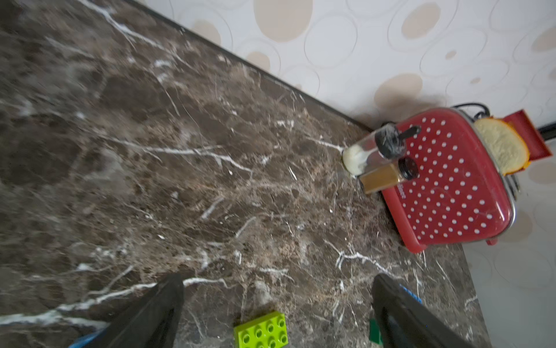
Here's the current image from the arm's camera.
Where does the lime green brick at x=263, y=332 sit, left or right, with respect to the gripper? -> left
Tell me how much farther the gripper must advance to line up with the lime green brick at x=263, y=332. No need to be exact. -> 3 in
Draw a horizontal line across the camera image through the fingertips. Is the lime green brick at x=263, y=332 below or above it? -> below
